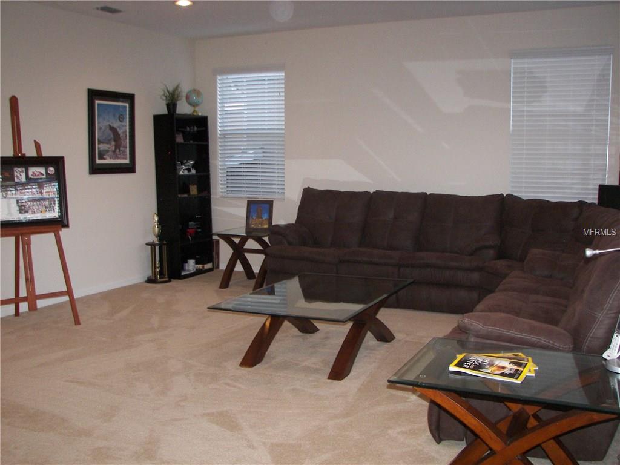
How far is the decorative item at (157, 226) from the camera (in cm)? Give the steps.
Opposite edges: (156, 212), (156, 243)
Real size: about 33.4 cm
Apparent size = 243 - 212 = 31 px
Focal length: about 640 px
Distance = focal length * real size / apparent size = 640 * 33.4 / 31 = 689.5 cm
